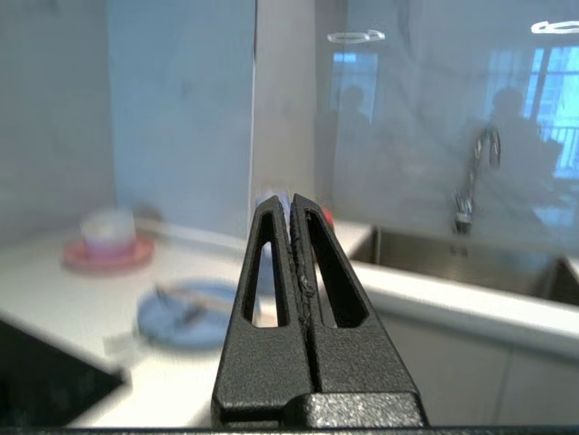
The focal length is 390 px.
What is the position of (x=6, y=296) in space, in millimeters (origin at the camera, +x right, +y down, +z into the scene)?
(-517, 144, 669)

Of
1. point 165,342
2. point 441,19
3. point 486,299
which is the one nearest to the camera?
point 165,342

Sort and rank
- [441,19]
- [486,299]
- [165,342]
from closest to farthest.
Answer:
[165,342] < [486,299] < [441,19]

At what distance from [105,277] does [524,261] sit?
42.16 inches

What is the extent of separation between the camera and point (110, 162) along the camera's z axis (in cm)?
98.7

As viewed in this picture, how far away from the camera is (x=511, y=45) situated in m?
1.151

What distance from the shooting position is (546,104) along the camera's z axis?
3.790 ft

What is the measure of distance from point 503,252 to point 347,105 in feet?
2.208

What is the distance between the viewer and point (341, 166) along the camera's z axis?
4.837 feet

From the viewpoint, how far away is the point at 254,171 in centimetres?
87.2

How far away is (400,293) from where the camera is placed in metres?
0.806

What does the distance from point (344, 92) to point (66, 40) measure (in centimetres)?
88.4

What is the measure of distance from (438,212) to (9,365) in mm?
1247

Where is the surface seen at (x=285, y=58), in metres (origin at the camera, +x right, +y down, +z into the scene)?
(-0.014, -0.369, 0.926)

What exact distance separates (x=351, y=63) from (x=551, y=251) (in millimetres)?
818

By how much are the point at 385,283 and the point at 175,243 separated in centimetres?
51.7

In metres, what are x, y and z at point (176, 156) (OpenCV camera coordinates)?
(-0.276, -0.147, 0.929)

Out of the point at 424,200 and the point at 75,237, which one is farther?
the point at 424,200

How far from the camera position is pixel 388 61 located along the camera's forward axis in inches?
51.17

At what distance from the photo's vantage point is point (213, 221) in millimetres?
943

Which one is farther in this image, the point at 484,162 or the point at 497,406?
the point at 484,162

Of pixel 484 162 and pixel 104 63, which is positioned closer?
pixel 104 63

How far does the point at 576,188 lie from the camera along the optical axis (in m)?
1.179
